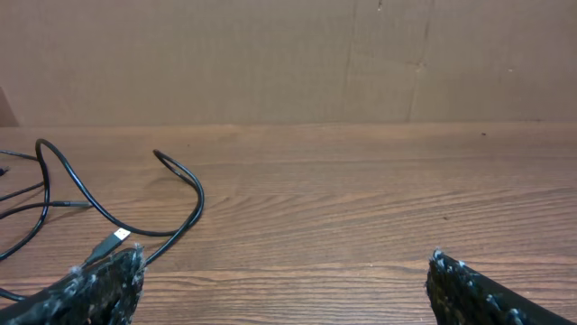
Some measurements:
**Is the silver plug at (121,236) to your left, gripper-wise?
A: Yes
B: No**
A

**At what distance from the camera does the silver plug at (121,236) appear?
A: 324 mm
B: 147 mm
C: 712 mm
D: 1566 mm**
A

